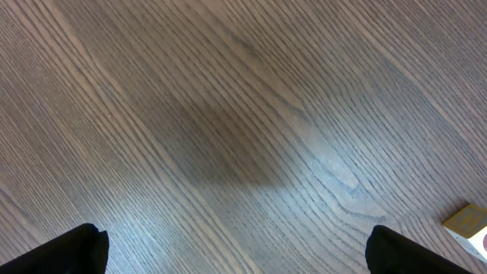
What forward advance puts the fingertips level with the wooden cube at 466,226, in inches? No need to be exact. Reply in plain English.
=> The gripper's remaining advance to be level with the wooden cube at 466,226 is 4 inches.
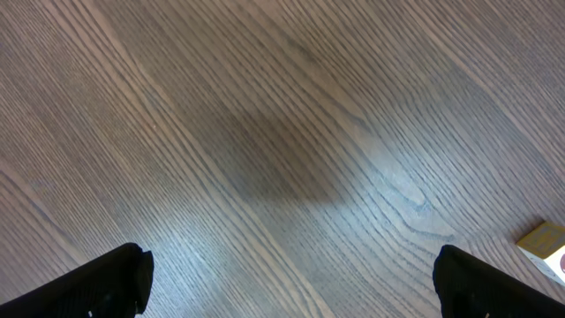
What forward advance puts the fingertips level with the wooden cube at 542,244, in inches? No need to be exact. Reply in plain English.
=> The gripper's remaining advance to be level with the wooden cube at 542,244 is 4 inches.
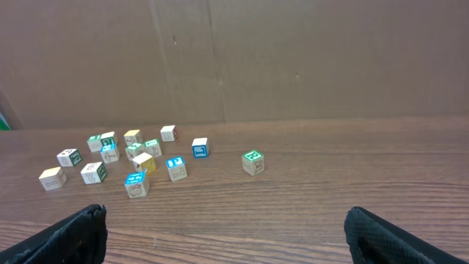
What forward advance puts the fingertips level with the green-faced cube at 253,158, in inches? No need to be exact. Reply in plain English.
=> The gripper's remaining advance to be level with the green-faced cube at 253,158 is 11 inches.
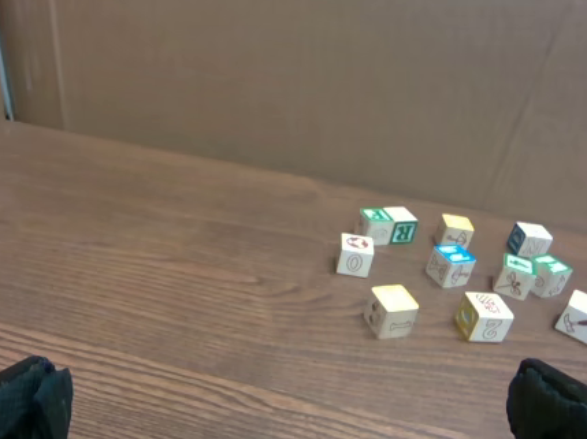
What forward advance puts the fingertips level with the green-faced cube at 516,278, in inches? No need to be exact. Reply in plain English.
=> The gripper's remaining advance to be level with the green-faced cube at 516,278 is 11 inches.
